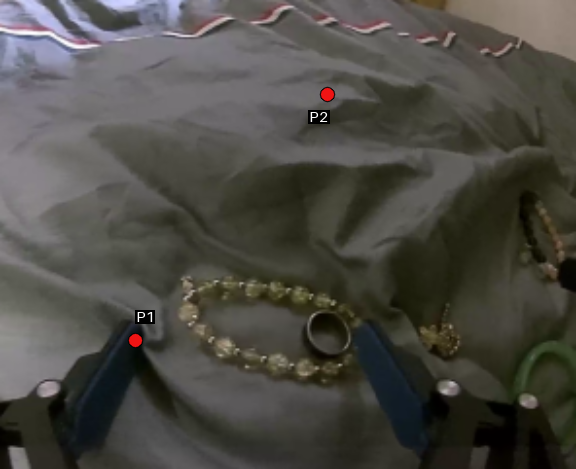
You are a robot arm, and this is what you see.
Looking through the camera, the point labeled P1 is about 10 cm away.
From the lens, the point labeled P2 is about 18 cm away.
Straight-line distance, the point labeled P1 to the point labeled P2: 17 cm.
